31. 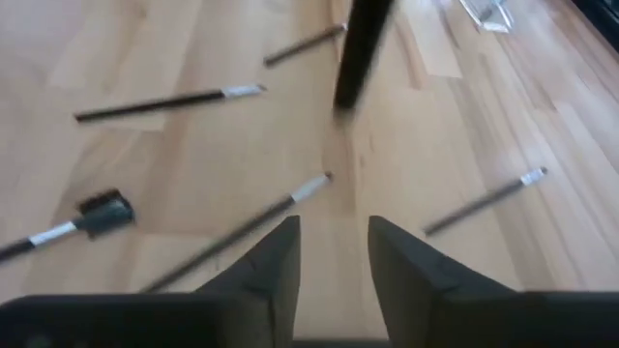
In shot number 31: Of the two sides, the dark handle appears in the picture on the left.
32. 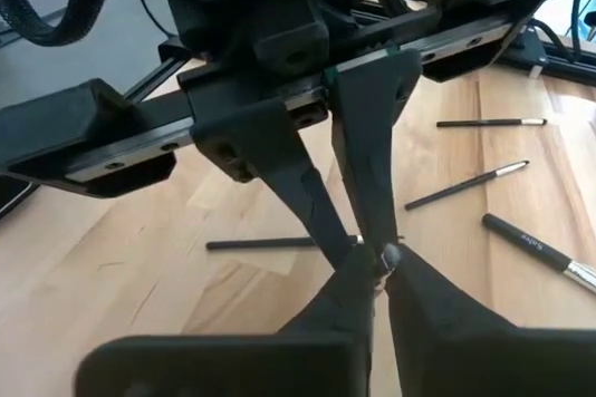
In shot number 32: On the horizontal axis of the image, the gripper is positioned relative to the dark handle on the left.
